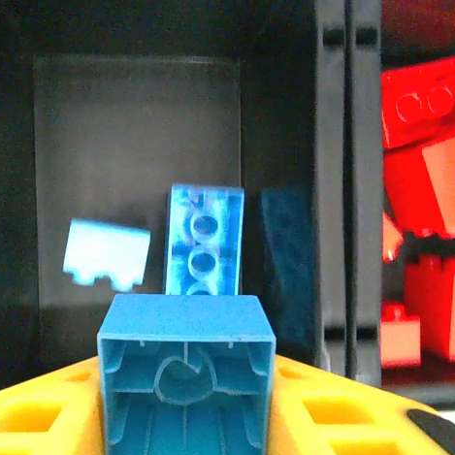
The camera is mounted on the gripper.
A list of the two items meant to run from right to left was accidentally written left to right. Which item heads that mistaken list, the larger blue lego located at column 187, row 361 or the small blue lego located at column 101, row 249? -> the small blue lego
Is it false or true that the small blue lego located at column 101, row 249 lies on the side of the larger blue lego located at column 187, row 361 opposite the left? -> false
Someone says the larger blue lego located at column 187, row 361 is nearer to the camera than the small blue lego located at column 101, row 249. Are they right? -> yes
